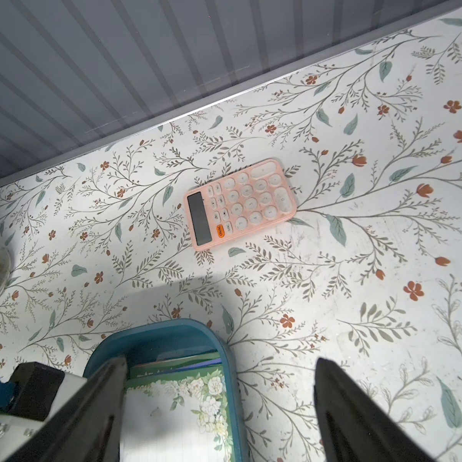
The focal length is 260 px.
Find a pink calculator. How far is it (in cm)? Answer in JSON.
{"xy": [247, 201], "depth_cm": 34.0}
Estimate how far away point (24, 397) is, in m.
0.180
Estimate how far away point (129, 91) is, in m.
0.454
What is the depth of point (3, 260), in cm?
44.3
